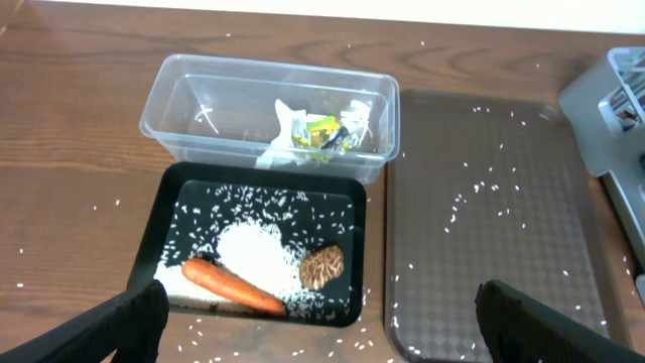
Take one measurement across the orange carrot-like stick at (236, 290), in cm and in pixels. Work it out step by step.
Real size: about 13.5 cm
Edge pixels: (184, 264), (284, 315)
Size in the image = sqrt((284 - 184)^2 + (315 - 264)^2) = 112 px
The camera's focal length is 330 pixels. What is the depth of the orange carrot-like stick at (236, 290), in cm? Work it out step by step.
Distance from the camera = focal length * real size / size in the image = 330 * 13.5 / 112 = 39.8 cm
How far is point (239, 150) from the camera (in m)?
0.40
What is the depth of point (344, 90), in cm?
46.2
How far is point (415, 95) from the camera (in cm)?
54.6
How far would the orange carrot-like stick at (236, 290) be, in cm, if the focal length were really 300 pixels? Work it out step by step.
Distance from the camera = focal length * real size / size in the image = 300 * 13.5 / 112 = 36.2 cm
